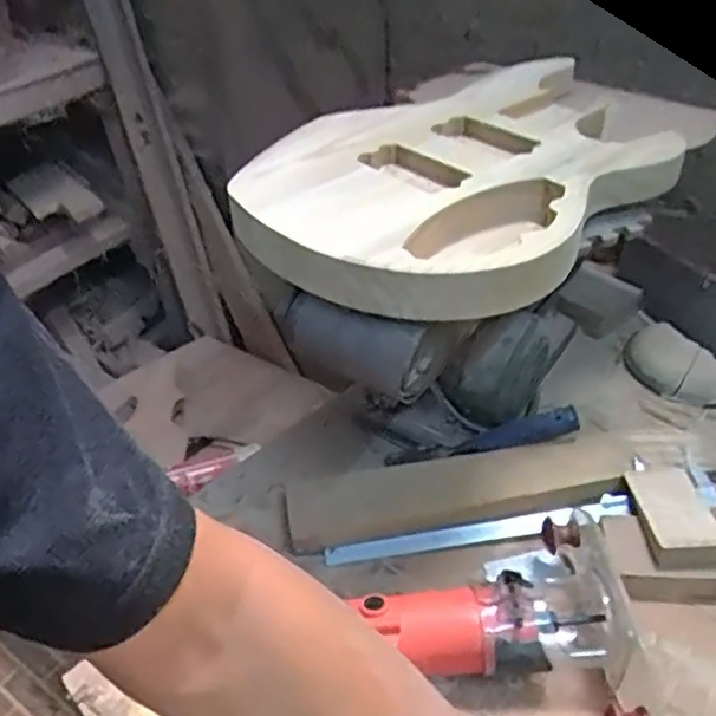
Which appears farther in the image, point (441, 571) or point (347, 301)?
point (441, 571)

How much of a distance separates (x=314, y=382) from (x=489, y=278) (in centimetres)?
106.1

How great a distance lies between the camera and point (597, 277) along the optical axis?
996mm

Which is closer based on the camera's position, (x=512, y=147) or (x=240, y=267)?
(x=512, y=147)

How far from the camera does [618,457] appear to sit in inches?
29.15

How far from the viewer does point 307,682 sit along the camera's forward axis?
1.012 ft

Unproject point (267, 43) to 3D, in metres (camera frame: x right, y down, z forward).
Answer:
(-0.148, -0.514, 1.158)

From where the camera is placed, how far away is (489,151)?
630 millimetres

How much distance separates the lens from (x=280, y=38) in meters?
1.138

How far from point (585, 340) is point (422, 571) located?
405mm

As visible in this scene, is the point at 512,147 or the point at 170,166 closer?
the point at 512,147

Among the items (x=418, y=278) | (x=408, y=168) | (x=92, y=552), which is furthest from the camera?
(x=408, y=168)

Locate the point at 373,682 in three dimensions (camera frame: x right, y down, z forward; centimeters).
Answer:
(0.7, 14.8, 32.5)

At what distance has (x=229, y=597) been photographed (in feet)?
0.985

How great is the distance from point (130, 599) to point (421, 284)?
11.80 inches

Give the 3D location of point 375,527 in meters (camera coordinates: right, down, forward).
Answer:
(0.017, 0.172, 0.720)

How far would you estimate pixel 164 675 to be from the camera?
282 mm

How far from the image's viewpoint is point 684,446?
0.754 m

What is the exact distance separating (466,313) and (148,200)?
1.155 meters

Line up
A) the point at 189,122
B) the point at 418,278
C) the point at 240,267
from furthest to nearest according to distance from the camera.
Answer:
the point at 240,267 → the point at 189,122 → the point at 418,278

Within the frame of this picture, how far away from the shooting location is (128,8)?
1.239m

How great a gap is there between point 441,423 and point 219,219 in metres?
0.852

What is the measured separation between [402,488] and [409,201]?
1.004 feet
